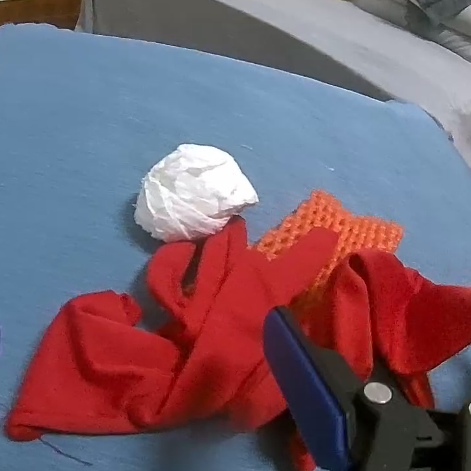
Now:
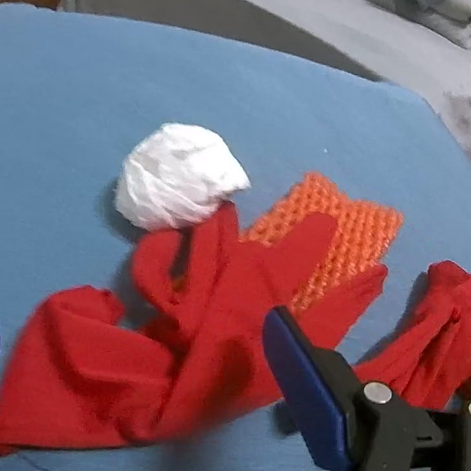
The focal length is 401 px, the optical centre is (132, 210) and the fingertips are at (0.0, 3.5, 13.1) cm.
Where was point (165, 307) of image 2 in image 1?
[175, 310]
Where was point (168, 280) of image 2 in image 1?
[179, 286]
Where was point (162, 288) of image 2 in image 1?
[174, 293]
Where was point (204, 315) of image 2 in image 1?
[208, 317]
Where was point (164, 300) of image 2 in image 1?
[174, 304]
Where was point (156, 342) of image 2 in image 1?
[165, 340]
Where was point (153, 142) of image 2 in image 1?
[169, 161]
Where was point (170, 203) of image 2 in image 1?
[185, 217]
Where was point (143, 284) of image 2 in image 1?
[157, 290]
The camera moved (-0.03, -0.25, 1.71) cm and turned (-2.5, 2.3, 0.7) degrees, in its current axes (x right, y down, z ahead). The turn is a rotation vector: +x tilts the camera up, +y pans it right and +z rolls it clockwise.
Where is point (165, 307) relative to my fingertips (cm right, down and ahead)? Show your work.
Match in image 1: (175, 310)
Lens distortion: small
Corrected for the turn = (175, 310) rotated by (2.5, -2.3, -0.7) degrees = (160, 291)
Parallax in y = 291 − 307 = -16 px
Pixels from centre = 291 − 210 = 81 px
Depth = (focal length × move down − pixels from centre × move ahead) ÷ parallax = (401 × (-0.25) − 81 × 1.71) ÷ (-16) = (-100.25 − 138.51) ÷ (-16) = -238.76 ÷ (-16) = 14.9 cm
Right of the camera = (x − centre x) × depth ÷ focal length = (165 − 132) × 14.9 ÷ 401 = 1.2 cm
Down from the camera = (y − centre y) × depth ÷ focal length = (307 − 210) × 14.9 ÷ 401 = 3.6 cm
Offset = (right, down, depth) − fingertips = (1.2, 3.6, 14.9) − (0.0, 3.5, 13.1) = (1.2, 0.1, 1.8) cm
If I closed now, would that point be between the fingertips? no
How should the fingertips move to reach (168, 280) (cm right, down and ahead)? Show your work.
Match in image 1: (179, 286)
Lens distortion: too large to triangulate
Depth by eye ≈ 16.1 cm
Right of the camera = (x − centre x) × depth ÷ focal length = (168 − 132) × 16.1 ÷ 401 = 1.4 cm
Down from the camera = (y − centre y) × depth ÷ focal length = (280 − 210) × 16.1 ÷ 401 = 2.8 cm
Offset = (right, down, depth) − fingertips = (1.4, 2.8, 16.1) − (0.0, 3.5, 13.1) = (1.4, -0.7, 3.0) cm
If I closed now, would that point be between the fingertips? no
